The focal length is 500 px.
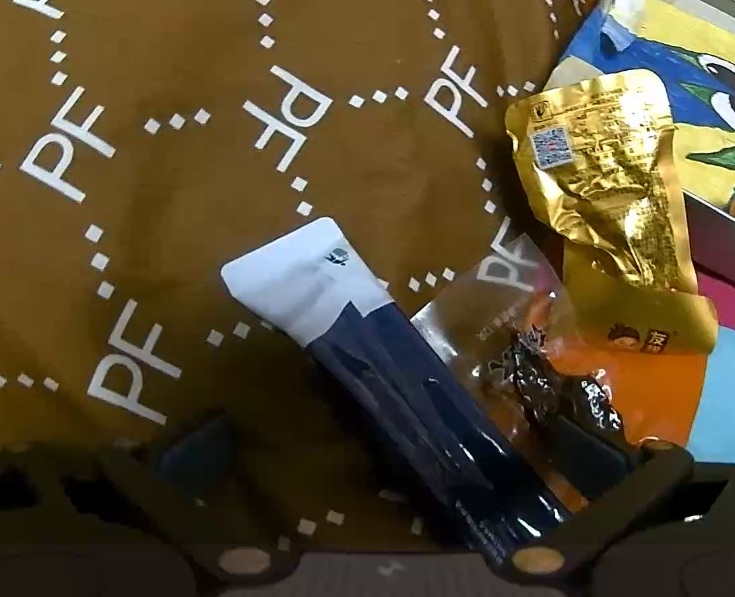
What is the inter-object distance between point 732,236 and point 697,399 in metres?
0.064

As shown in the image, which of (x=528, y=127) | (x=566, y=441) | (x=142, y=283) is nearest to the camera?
(x=566, y=441)

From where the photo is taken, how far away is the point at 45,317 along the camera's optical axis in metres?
0.124

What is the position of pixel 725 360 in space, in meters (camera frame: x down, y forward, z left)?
(0.024, 0.156, -0.138)

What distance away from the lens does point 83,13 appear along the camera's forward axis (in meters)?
0.133

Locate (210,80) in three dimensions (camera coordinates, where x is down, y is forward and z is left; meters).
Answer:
(-0.075, 0.154, 0.055)

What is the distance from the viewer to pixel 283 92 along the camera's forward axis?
0.166 meters

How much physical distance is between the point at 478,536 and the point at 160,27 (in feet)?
0.622

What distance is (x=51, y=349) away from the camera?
12.4cm

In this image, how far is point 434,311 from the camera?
0.169 metres

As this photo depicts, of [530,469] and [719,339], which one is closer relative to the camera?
[530,469]

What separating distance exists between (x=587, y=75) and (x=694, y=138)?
4.34 inches

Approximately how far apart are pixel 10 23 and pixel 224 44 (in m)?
0.083

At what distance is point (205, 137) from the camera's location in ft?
0.507

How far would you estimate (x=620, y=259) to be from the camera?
156 mm

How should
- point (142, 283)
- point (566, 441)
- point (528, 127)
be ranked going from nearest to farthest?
point (566, 441) → point (142, 283) → point (528, 127)

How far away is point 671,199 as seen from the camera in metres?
0.151

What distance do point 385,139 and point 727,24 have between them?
1.030 ft

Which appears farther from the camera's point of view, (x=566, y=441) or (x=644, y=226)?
(x=644, y=226)

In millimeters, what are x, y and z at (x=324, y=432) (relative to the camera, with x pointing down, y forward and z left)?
(40, 144, 13)

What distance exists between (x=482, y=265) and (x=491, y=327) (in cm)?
3.2

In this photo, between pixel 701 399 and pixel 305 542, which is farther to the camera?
pixel 701 399

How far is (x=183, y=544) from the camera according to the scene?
6.2cm
